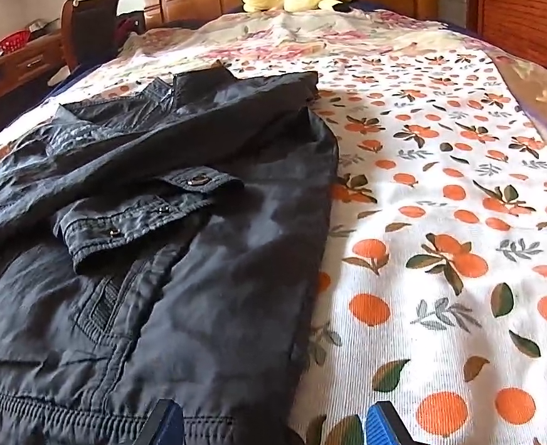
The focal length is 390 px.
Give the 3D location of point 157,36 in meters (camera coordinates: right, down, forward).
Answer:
(-0.509, -0.867, 1.554)

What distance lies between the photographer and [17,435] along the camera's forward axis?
131 millimetres

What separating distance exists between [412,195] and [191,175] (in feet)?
0.579

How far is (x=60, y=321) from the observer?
0.604 feet

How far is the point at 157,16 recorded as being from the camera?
177.3 centimetres

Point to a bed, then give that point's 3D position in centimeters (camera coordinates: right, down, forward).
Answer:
(497, 322), at (11.5, 4.5, 16.8)

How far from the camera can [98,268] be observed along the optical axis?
22.6cm

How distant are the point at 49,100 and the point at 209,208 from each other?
1062 millimetres

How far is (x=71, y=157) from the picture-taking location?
14.95 inches

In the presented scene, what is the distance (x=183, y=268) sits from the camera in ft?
0.697

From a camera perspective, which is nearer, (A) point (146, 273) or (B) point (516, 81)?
(A) point (146, 273)

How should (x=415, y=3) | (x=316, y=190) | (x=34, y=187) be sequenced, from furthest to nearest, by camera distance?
1. (x=415, y=3)
2. (x=34, y=187)
3. (x=316, y=190)

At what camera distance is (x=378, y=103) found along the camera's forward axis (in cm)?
50.3

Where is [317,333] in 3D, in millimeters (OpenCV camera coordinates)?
(20, 50, 170)

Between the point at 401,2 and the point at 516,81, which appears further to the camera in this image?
the point at 401,2

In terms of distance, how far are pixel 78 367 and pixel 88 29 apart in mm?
1614

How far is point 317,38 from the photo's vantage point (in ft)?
3.727

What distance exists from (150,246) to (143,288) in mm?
47
